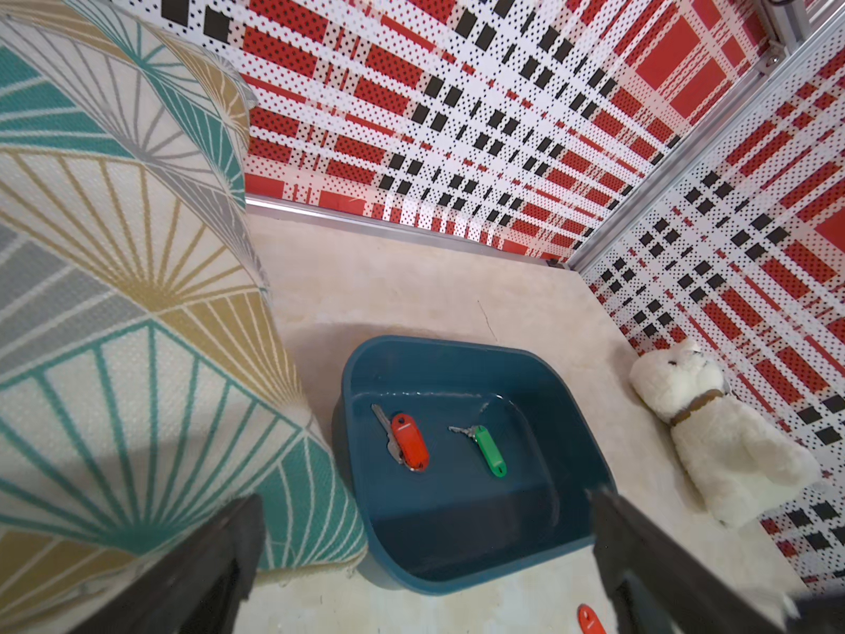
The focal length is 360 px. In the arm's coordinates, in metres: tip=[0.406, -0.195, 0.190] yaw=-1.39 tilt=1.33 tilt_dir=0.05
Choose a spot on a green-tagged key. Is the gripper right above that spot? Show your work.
Green-tagged key: pixel (488, 451)
Where the gripper would land: (275, 628)
Gap right in the image: about 0.161 m
Gap up in the image: about 0.135 m
Image right, in the arm's axes = (cos(yaw), sin(yaw)) = (cos(-1.39), sin(-1.39)) = (0.180, -0.984)
Image up, in the arm's axes = (-sin(yaw), cos(yaw)) = (0.984, 0.180)
Move = gap right * image right + gap up * image up = 0.161 * (0.180, -0.984) + 0.135 * (0.984, 0.180) = (0.162, -0.134) m
Goal = tip + move = (0.406, -0.195) + (0.162, -0.134) = (0.568, -0.329) m
Length of the move = sqrt(0.162^2 + (-0.134)^2) = 0.210 m
Lined up (within 0.02 m)? 0.210 >= 0.02, so no
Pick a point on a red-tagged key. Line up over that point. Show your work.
Red-tagged key: pixel (410, 441)
Where the gripper would land: (275, 628)
Gap right in the image: about 0.076 m
Gap up in the image: about 0.121 m
Image right, in the arm's axes = (cos(yaw), sin(yaw)) = (cos(-1.39), sin(-1.39)) = (0.180, -0.984)
Image up, in the arm's axes = (-sin(yaw), cos(yaw)) = (0.984, 0.180)
Move = gap right * image right + gap up * image up = 0.076 * (0.180, -0.984) + 0.121 * (0.984, 0.180) = (0.133, -0.053) m
Goal = tip + move = (0.406, -0.195) + (0.133, -0.053) = (0.539, -0.248) m
Length of the move = sqrt(0.133^2 + (-0.053)^2) = 0.143 m
Lined up to begin with (within 0.02 m)? 0.143 >= 0.02, so no
